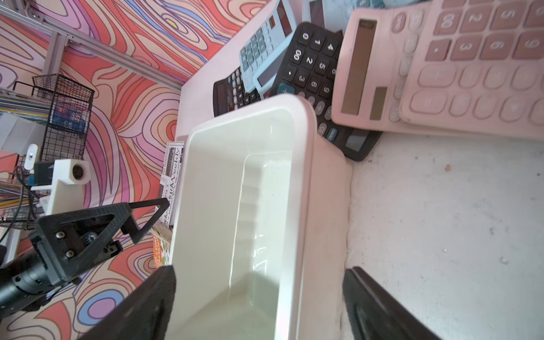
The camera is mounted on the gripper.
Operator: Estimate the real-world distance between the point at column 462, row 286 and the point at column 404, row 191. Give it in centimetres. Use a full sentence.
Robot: distance from the point at column 462, row 286 to the point at column 404, row 191 is roughly 8.7 centimetres
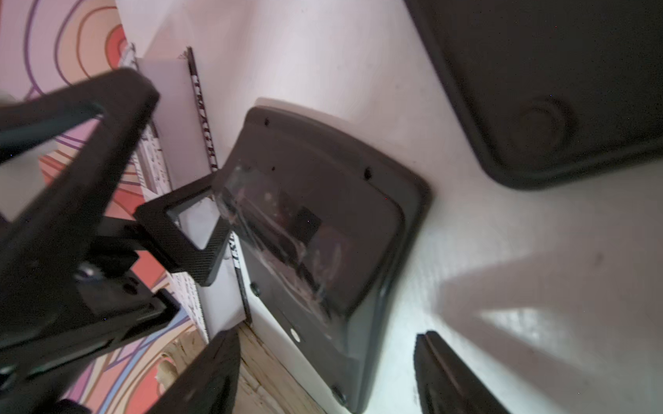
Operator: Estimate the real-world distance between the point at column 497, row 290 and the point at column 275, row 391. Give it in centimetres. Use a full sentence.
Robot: distance from the point at column 497, row 290 to the point at column 275, row 391 is roughly 20.4 centimetres
